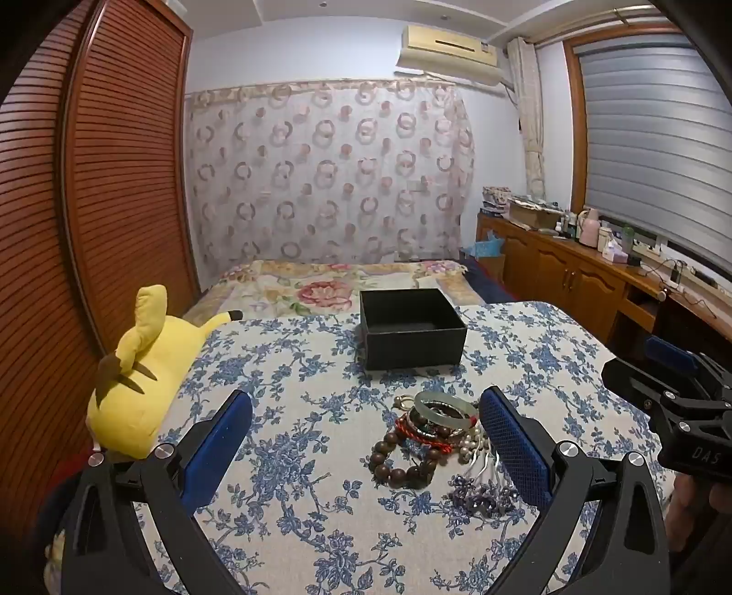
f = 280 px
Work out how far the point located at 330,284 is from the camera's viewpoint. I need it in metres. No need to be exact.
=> 1.4 meters.
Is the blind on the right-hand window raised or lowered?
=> Lowered
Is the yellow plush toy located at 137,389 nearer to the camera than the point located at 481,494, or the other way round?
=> The point located at 481,494.
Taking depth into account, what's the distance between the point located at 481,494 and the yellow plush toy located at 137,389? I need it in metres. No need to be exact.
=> 0.6 meters.
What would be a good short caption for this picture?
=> Gripper facing jewelry and an open box in a bedroom
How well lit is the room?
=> The room is fairly evenly lit, though the corners of the picture are dark.
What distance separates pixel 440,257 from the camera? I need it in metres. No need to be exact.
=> 2.3 meters.
